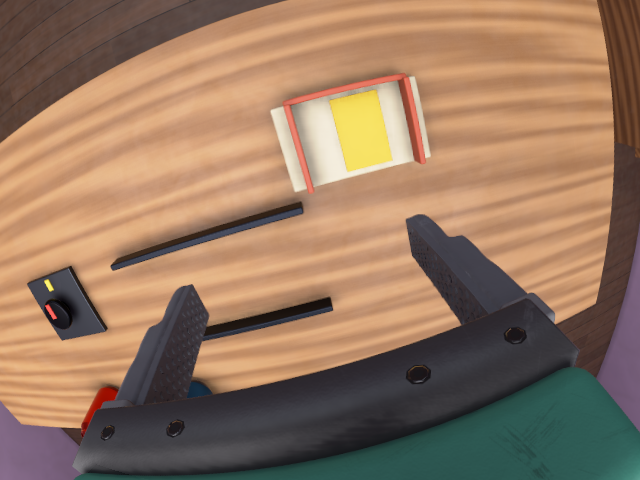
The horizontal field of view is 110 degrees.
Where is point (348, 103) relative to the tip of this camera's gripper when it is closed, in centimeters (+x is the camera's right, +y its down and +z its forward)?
(4.0, -16.4, 19.1)

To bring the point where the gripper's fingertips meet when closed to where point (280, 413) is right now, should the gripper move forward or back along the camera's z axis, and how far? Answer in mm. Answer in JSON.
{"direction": "back", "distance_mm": 96}

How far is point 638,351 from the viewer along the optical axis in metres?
1.475

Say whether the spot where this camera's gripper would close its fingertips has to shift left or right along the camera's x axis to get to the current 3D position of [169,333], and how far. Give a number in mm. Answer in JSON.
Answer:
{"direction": "left", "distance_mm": 49}

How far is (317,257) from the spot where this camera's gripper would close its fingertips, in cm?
27.3

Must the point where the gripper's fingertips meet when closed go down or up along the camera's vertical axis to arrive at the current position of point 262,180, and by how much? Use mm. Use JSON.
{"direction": "up", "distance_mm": 83}

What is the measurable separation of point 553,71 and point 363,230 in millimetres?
359

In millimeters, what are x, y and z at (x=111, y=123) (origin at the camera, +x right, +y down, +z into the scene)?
(-254, -142, 332)

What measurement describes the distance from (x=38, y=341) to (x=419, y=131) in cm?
72.9

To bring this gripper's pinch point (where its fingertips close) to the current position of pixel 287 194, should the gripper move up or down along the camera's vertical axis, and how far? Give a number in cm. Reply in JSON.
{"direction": "up", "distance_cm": 6.8}

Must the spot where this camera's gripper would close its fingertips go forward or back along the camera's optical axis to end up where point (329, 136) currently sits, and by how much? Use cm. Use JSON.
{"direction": "forward", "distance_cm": 20.7}

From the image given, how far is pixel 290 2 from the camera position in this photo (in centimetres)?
29.9

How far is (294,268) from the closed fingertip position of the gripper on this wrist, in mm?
278

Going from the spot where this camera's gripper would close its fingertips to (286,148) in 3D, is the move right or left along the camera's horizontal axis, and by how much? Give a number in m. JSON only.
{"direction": "left", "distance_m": 0.029}

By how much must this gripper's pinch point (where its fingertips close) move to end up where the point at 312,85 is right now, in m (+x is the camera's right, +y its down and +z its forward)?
(0.000, -0.185, 0.189)

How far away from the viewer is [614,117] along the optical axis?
1.016 meters

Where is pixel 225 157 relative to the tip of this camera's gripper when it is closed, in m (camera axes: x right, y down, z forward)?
(-0.101, -0.109, 0.213)

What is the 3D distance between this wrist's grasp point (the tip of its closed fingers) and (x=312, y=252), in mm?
269

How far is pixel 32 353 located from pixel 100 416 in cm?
68.7

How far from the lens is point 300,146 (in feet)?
1.110
